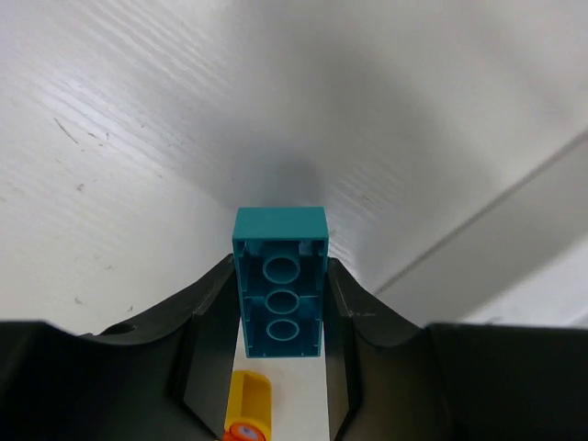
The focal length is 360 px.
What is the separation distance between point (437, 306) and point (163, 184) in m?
0.130

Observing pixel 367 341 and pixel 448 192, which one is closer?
pixel 367 341

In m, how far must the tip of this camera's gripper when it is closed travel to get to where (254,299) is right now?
0.017

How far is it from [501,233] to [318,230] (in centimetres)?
8.6

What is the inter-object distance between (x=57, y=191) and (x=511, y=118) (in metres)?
0.192

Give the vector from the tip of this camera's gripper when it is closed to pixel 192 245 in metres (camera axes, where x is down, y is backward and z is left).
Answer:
(-0.006, -0.021, 0.042)

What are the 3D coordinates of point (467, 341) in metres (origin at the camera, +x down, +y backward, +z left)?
(0.011, -0.033, -0.016)

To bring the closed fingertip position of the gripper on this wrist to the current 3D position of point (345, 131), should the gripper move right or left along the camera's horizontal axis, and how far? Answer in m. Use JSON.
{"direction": "right", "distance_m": 0.027}

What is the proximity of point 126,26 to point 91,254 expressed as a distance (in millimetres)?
104

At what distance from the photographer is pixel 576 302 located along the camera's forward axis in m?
0.203

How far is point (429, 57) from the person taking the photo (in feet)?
0.432

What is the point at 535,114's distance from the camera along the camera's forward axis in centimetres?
14.5

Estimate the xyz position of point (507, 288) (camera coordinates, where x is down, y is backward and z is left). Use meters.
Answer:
(0.025, -0.139, -0.083)

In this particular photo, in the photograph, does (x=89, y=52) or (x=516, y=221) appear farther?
(x=516, y=221)

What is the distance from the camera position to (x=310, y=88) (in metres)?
0.136

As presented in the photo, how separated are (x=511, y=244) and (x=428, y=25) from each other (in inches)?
3.65

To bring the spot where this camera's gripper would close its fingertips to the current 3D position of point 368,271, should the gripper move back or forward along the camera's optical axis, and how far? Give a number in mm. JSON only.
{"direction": "forward", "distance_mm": 35}

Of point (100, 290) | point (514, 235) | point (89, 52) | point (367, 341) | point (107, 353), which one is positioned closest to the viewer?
point (107, 353)

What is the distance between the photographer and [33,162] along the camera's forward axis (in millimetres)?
145

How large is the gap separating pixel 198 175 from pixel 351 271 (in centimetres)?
8.8

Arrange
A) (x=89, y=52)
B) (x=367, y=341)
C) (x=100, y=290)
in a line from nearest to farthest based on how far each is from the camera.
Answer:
(x=367, y=341) → (x=89, y=52) → (x=100, y=290)

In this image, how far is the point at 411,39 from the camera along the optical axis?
0.128 metres

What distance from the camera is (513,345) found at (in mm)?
33

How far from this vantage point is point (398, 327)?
0.076 metres

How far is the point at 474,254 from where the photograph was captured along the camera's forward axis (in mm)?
160

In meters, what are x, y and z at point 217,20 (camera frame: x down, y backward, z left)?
(-0.069, -0.122, 0.026)

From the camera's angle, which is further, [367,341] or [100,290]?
[100,290]
